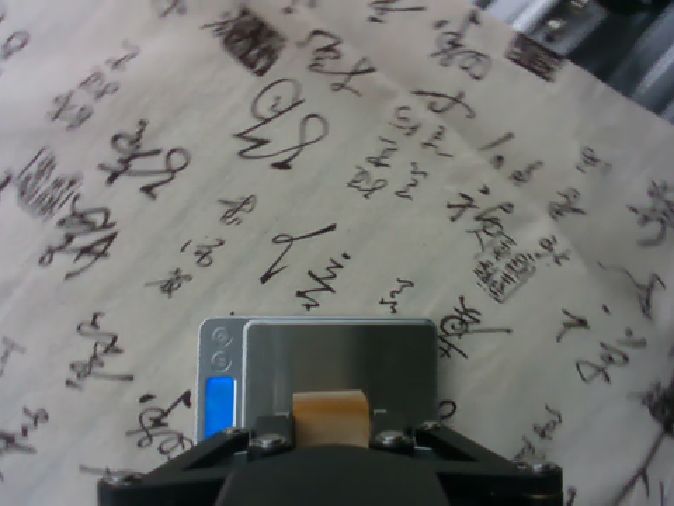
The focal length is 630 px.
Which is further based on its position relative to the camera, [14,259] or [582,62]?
[582,62]

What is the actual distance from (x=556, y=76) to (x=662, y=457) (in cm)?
22.1

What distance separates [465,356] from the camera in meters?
0.349

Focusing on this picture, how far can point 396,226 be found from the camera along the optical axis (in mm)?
352

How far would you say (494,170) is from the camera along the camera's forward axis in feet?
1.092

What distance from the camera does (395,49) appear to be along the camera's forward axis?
1.176 ft

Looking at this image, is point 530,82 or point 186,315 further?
point 530,82

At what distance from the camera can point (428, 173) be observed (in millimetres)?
348

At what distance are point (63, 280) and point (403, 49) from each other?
0.224 metres

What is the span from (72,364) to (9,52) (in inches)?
6.66

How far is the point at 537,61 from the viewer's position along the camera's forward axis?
364 millimetres

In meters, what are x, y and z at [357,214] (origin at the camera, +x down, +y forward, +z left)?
(-0.021, 0.352, -0.011)

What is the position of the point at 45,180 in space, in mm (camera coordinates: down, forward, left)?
(-39, 341, 155)

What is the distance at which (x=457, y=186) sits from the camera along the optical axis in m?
0.344

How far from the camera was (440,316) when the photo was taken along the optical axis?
1.149ft

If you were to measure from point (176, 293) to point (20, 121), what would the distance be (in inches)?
4.81

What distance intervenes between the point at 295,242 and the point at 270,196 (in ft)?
0.095

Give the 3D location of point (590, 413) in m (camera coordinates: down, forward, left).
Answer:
(0.088, 0.348, -0.138)

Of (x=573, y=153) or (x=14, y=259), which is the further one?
(x=573, y=153)

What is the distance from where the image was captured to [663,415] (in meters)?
0.347

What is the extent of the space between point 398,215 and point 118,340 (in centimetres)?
16.4
